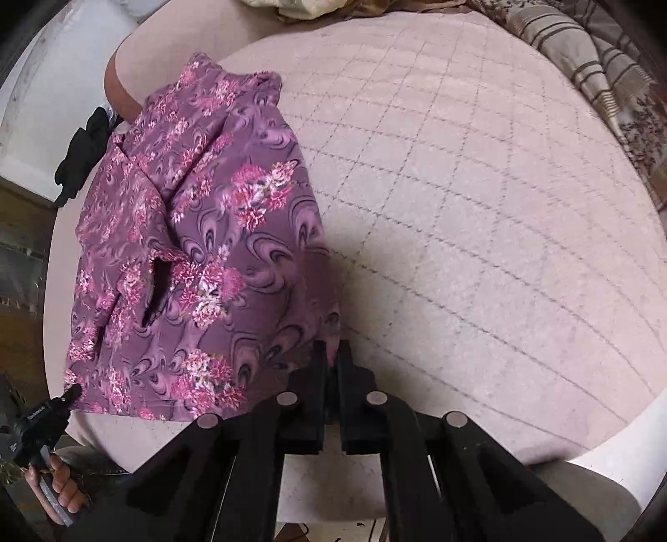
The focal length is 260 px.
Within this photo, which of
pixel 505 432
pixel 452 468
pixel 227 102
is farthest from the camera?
pixel 227 102

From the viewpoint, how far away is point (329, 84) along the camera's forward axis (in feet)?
0.665

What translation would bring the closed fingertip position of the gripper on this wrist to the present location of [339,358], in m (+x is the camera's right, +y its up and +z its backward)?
(0.003, 0.004, 0.024)

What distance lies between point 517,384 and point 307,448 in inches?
4.76

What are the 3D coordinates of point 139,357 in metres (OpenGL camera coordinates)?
(-0.169, -0.067, -0.174)

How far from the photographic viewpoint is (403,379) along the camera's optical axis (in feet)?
0.420

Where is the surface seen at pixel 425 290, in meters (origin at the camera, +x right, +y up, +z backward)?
(0.052, -0.005, -0.137)

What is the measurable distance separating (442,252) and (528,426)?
0.397 ft

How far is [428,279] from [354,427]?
0.312 feet

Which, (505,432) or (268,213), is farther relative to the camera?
(268,213)

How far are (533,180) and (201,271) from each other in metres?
0.248

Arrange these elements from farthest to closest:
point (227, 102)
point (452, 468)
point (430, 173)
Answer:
1. point (227, 102)
2. point (430, 173)
3. point (452, 468)

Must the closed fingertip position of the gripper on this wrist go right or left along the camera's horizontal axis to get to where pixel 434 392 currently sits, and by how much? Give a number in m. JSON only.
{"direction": "right", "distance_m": 0.055}

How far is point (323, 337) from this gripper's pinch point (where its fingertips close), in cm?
1.0

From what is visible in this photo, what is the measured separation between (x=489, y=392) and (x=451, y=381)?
25 millimetres

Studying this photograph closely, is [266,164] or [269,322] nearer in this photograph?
[269,322]

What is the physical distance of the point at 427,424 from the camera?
2.70 inches

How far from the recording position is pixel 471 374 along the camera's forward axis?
118 mm

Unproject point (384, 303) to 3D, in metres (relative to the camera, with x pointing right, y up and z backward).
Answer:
(0.030, -0.012, -0.141)

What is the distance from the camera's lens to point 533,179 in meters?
0.128

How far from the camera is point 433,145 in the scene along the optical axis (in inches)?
6.11

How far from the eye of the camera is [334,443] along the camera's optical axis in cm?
12.9

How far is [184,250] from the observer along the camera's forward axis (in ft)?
0.604

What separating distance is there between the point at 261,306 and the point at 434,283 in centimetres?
9.8

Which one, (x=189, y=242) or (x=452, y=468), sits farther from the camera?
(x=189, y=242)

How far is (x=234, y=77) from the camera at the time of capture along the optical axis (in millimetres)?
224

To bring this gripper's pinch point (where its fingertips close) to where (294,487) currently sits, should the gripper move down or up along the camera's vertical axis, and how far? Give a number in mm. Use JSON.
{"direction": "down", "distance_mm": 102}
